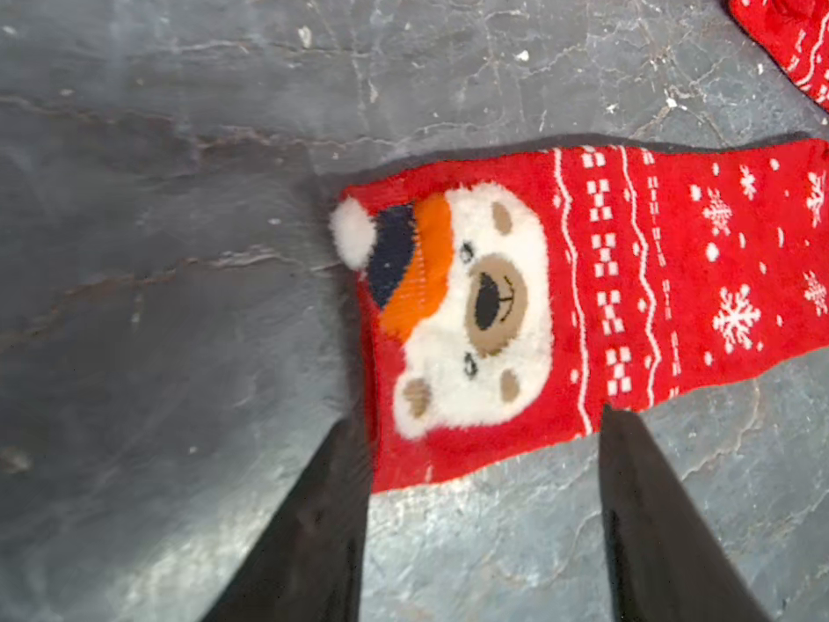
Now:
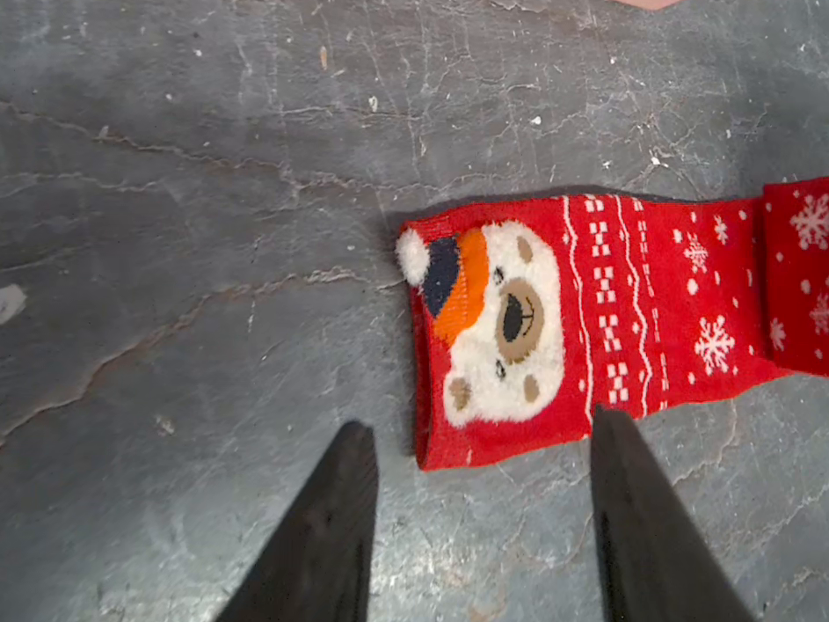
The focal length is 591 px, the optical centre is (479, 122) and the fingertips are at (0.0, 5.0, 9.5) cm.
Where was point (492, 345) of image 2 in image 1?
[461, 336]
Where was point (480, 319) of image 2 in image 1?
[443, 306]
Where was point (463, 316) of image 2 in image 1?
[420, 304]
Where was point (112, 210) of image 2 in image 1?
out of view
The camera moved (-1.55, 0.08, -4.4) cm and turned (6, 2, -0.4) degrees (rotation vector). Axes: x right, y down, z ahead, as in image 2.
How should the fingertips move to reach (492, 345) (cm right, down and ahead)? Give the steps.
In image 1: (461, 336)
Lens distortion: small
Without the rotation = (461, 336) rotated by (-6, -2, 0.4) degrees = (437, 409)
Disparity in y = 409 - 345 = 64 px
Pixels from centre = 409 - 122 = 287 px
Depth = (focal length × move down - pixels from centre × move ahead) / disparity = (591 × 0.08 - 287 × (-4.4)) / 64 = (47.28 - (-1262.8)) / 64 = 1310.08 / 64 = 20.5 cm
Right of the camera ≈ 0.5 cm
Down from the camera ≈ 7.2 cm
From the fingertips = (right, down, depth) - fingertips = (0.5, 7.2, 20.5) - (0.0, 5.0, 9.5) = (0.5, 2.2, 11.0) cm
Would the fingertips close on that exact spot? no
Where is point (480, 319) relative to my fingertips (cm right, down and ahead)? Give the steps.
In image 1: (443, 306)
Lens distortion: small
Without the rotation = (443, 306) rotated by (-6, -2, 0.4) degrees = (419, 377)
Disparity in x = 419 - 480 = -61 px
Pixels from centre = 419 - 479 = -60 px
Depth = (focal length × move right - pixels from centre × move ahead) / disparity = (591 × (-1.55) - (-60) × (-4.4)) / (-61) = (-916.05 - 264) / (-61) = -1180.05 / (-61) = 19.3 cm
Right of the camera ≈ 0.0 cm
Down from the camera ≈ 6.0 cm
From the fingertips = (right, down, depth) - fingertips = (0.0, 6.0, 19.3) - (0.0, 5.0, 9.5) = (0.0, 1.0, 9.8) cm
Would the fingertips close on that exact spot? no
